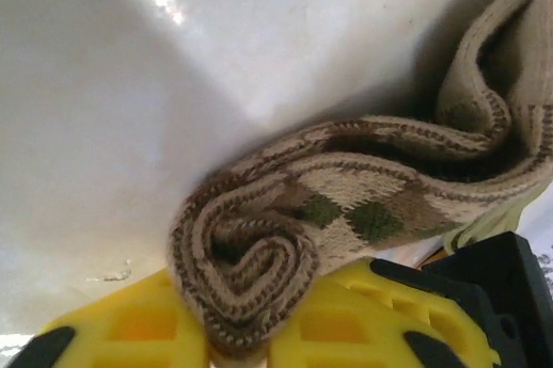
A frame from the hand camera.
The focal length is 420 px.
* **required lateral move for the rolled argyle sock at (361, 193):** Right.
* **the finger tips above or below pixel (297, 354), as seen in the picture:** Above.
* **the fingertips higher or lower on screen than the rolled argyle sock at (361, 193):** Lower.
